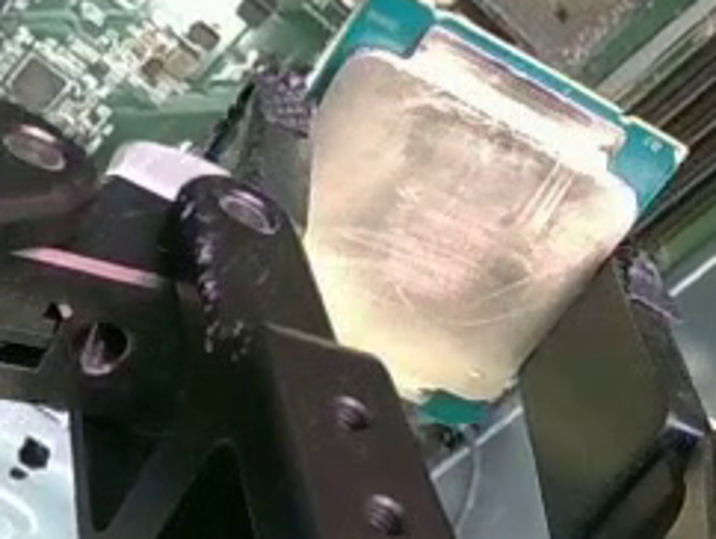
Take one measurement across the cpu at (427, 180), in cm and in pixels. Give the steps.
Actual span ~ 4.3 cm
Edge pixels: (311, 90), (575, 295)
Span in the image = sqrt((575 - 311)**2 + (295 - 90)**2) = 334 px
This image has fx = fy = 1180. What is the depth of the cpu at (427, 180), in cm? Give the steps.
Depth = focal length * actual span / span in the image = 1180 * 4.3 / 334 = 15.2 cm
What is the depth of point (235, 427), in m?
0.088
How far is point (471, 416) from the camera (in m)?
0.165
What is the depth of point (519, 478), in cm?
33.6
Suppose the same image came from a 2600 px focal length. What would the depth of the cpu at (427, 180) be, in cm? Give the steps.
Depth = focal length * actual span / span in the image = 2600 * 4.3 / 334 = 33.5 cm
